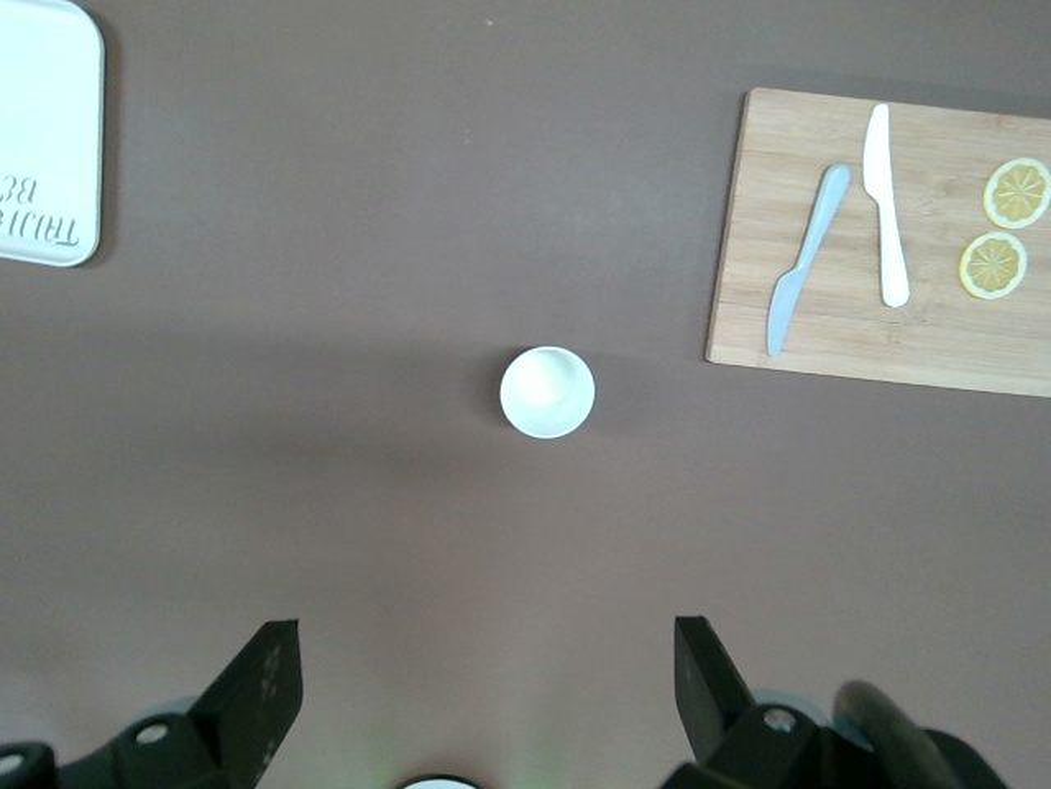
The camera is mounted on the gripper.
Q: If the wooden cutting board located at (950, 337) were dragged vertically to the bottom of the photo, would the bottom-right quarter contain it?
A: Yes
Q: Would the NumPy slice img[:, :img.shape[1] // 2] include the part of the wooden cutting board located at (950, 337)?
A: No
